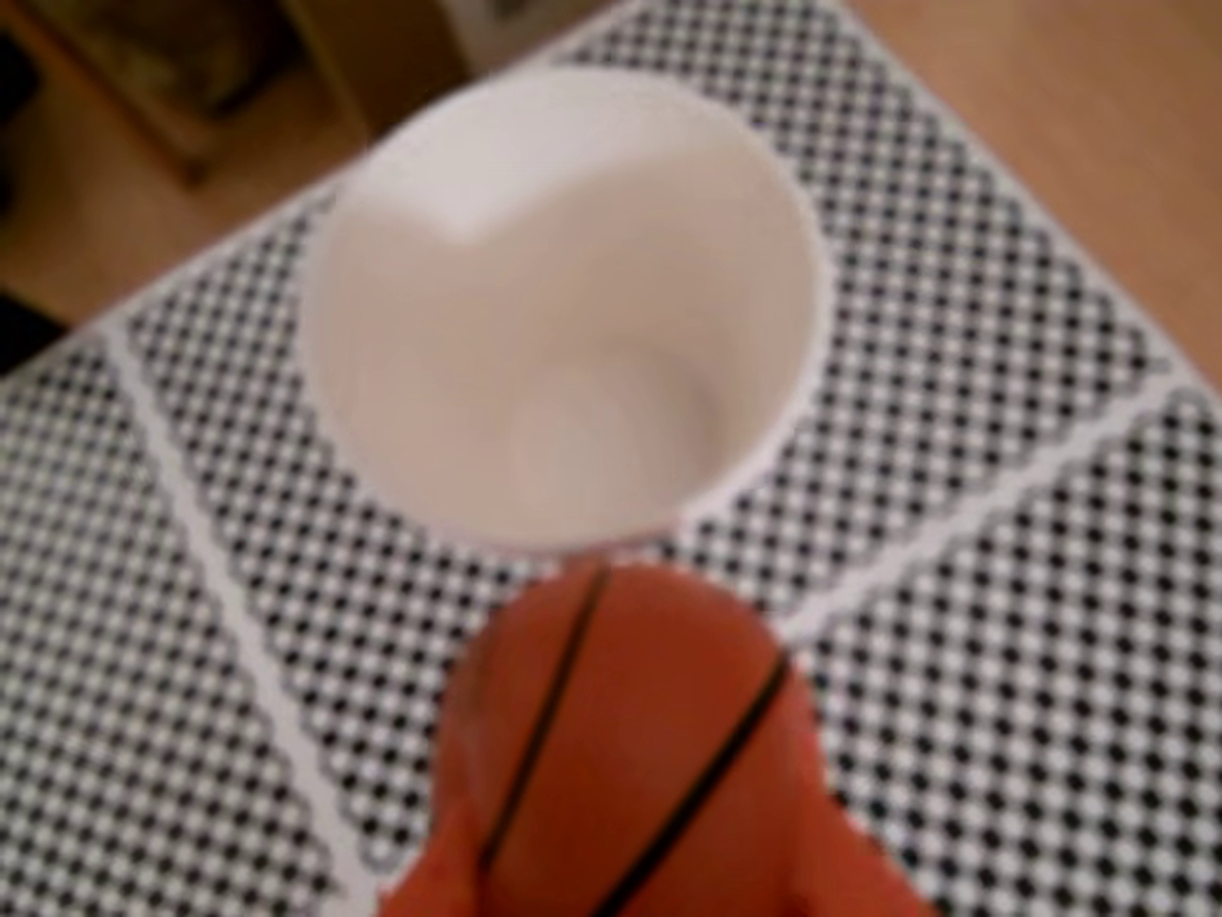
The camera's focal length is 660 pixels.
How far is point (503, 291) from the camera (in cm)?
15.2
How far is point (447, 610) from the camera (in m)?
0.195
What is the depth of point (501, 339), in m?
0.157
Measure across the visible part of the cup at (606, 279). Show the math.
Actual span ≈ 8.6 cm
Opposite edges: (352, 465), (775, 156)
Span in the image = √((775 - 352)² + (465 - 156)²) = 524 px
